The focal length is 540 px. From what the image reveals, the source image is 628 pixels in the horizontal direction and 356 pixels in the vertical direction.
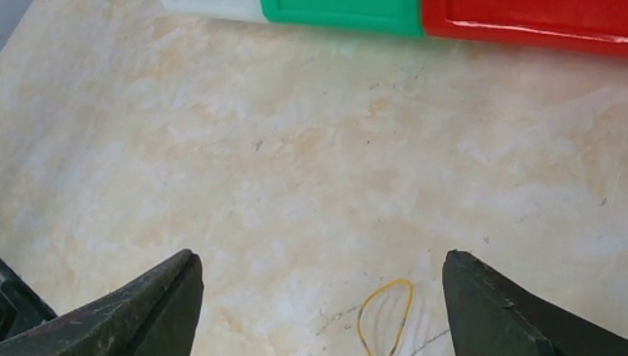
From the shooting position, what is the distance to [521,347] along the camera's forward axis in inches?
3.49

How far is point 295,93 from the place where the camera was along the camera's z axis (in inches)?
13.81

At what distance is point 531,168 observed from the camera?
0.790ft

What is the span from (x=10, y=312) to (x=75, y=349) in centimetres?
40.2

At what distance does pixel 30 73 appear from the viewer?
60.9cm

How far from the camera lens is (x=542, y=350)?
80mm

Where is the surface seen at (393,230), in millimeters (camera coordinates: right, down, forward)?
(40, 26, 268)

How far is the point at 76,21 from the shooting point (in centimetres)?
59.8

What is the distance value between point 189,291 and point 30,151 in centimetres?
46.4

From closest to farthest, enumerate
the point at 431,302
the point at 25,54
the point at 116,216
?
the point at 431,302
the point at 116,216
the point at 25,54

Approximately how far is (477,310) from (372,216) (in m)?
0.16

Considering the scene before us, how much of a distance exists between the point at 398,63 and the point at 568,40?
10.6 cm

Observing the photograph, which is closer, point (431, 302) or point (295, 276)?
point (431, 302)

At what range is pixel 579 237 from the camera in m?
0.22

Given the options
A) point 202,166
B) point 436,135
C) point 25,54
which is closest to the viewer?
point 436,135

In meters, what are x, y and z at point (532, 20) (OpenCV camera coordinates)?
(0.095, -0.068, 0.231)

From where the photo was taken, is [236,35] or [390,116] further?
[236,35]

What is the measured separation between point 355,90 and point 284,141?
55 millimetres

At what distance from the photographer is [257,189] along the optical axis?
0.34 meters

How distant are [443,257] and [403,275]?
2.1 centimetres

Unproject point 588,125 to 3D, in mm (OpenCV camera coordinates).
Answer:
(122, -23, 233)

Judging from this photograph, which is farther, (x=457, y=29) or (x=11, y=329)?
(x=11, y=329)

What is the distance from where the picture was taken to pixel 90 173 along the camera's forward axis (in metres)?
0.45
